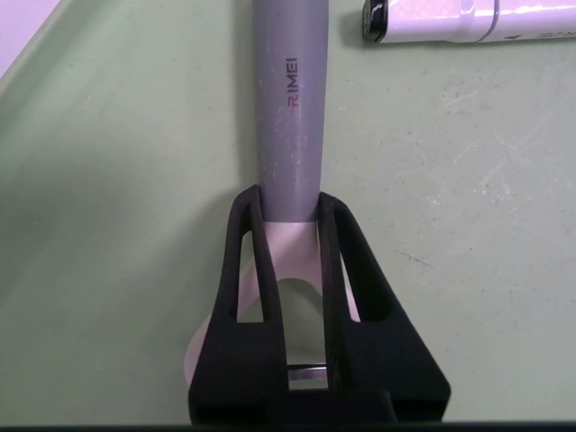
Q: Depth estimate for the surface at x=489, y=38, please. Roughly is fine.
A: 126 mm.
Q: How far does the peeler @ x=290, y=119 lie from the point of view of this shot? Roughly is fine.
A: 110 mm.
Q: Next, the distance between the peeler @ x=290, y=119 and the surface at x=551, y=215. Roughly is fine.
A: 96 mm.
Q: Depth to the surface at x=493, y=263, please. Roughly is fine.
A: 137 mm.
